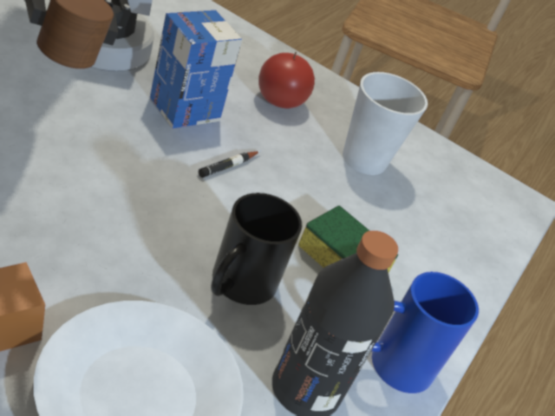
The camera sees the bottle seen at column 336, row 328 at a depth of 0.615 m.
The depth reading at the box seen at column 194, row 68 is 0.903 m.
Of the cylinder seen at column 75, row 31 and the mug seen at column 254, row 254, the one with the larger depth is the mug.
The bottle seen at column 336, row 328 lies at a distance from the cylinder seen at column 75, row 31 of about 0.302 m.
